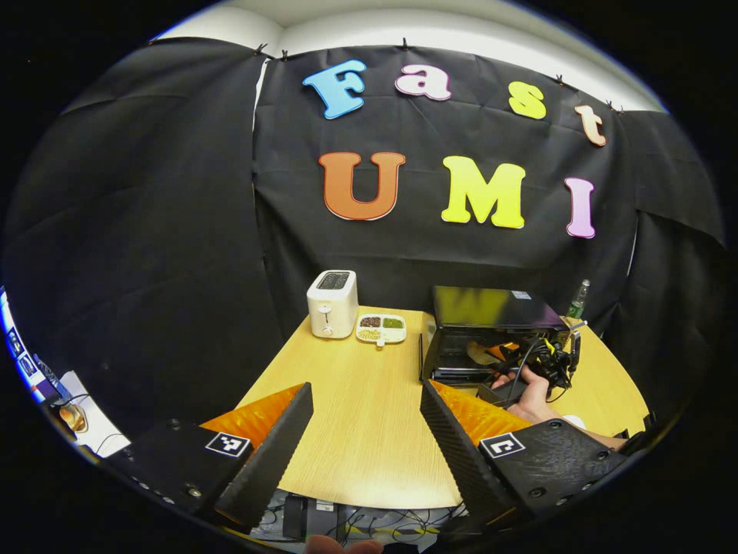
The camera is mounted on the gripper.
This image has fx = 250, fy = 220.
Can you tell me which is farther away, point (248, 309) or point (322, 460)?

point (248, 309)

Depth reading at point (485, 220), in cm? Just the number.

82.0

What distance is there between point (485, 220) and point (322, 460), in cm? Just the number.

94.2

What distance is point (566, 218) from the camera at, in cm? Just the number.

73.2

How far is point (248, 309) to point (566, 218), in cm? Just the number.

132.0

